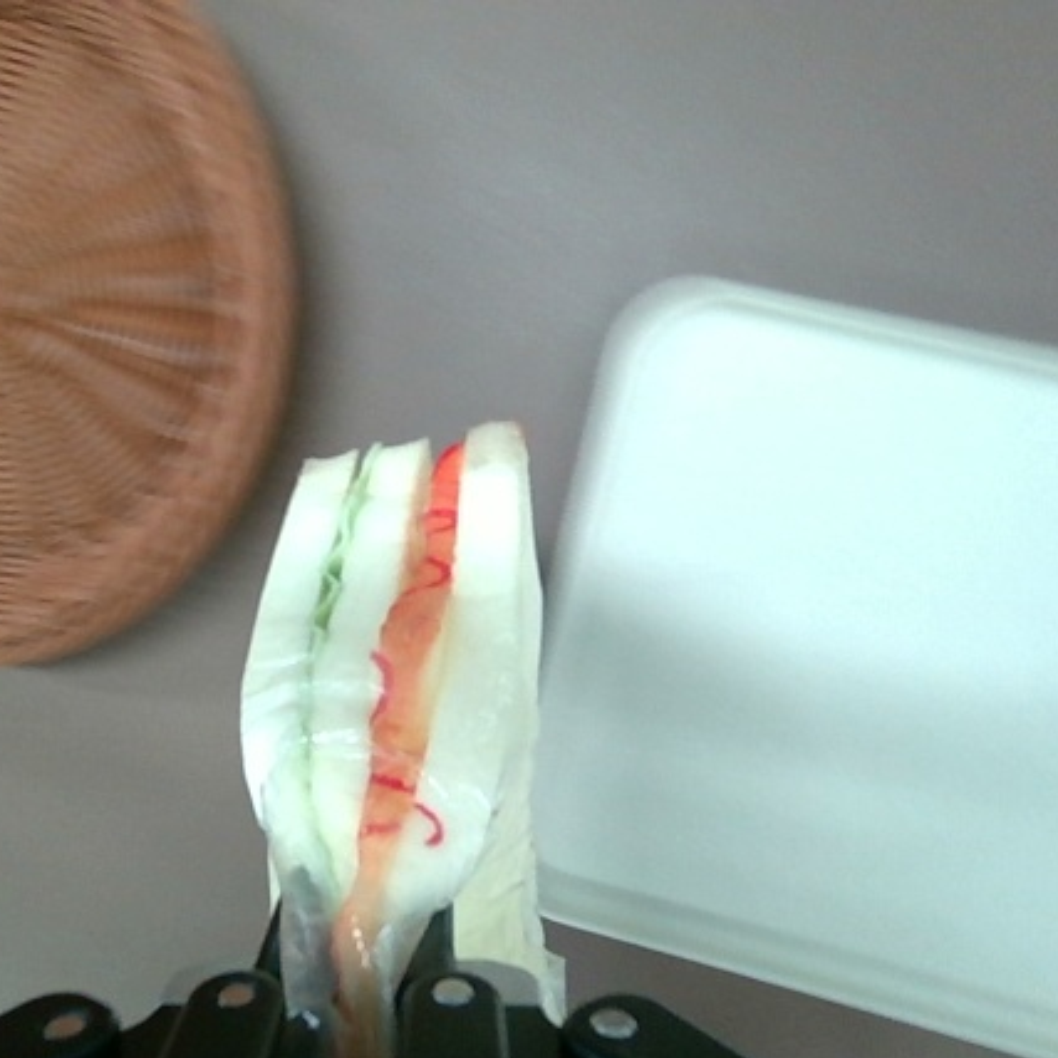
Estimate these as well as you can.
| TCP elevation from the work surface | 0.244 metres |
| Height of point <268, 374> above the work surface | 0.052 metres |
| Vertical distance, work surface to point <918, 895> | 0.000 metres |
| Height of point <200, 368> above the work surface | 0.016 metres |
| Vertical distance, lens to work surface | 0.390 metres |
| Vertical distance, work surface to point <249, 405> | 0.054 metres |
